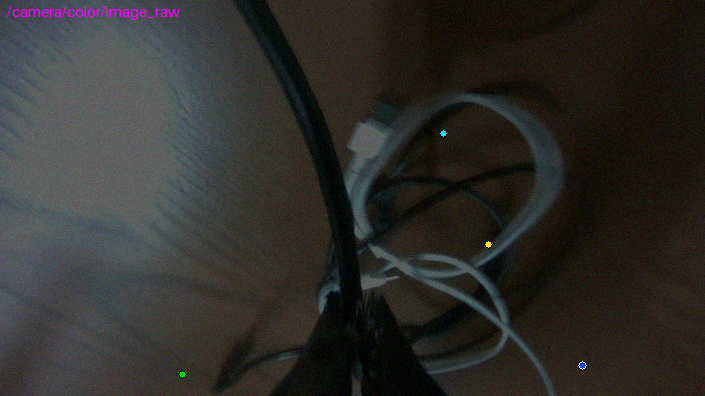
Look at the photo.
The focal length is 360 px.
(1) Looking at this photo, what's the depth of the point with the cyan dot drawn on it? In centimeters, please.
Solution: 18.6 cm
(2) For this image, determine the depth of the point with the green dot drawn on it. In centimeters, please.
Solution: 24.6 cm
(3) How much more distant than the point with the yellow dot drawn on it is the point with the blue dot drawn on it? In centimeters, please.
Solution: 10.1 cm
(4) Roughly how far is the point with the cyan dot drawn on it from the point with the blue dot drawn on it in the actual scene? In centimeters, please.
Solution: 29.5 cm
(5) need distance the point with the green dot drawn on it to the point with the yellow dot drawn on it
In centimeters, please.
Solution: 22.6 cm
